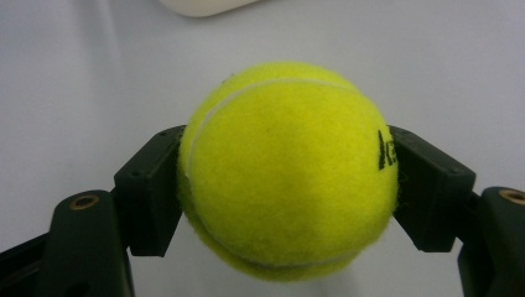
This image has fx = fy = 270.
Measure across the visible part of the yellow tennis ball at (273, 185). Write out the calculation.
Physical size ≈ 6.5 cm
Edges: (211, 248), (363, 97)
Size in pixels = sqrt((363 - 211)^2 + (248 - 97)^2) = 214 px
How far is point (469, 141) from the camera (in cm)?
15.7
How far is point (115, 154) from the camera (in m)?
0.158
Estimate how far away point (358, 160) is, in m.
0.075
